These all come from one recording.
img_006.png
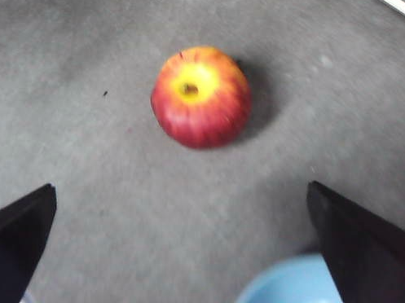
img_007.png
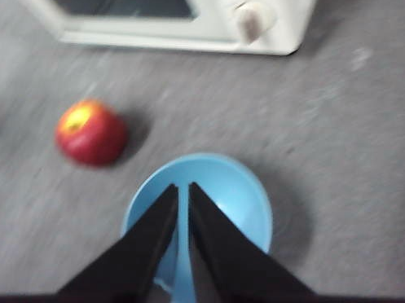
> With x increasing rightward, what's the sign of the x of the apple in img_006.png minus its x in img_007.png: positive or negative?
positive
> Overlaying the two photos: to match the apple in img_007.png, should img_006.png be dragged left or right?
left
